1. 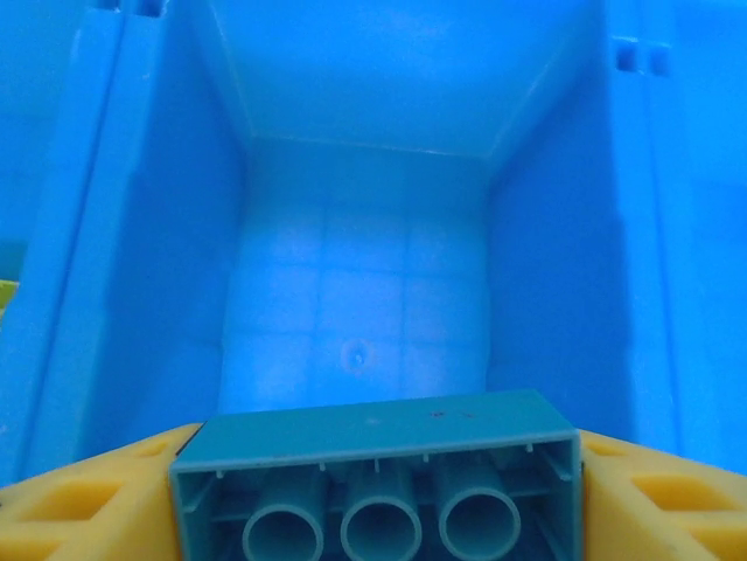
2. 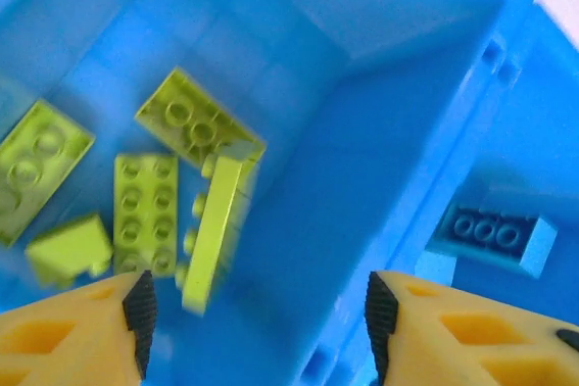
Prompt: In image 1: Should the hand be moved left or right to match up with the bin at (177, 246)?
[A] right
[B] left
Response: B

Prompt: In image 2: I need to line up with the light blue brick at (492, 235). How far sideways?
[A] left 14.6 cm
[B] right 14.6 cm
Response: B

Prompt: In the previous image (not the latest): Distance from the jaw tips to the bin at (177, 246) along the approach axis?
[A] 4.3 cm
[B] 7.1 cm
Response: B

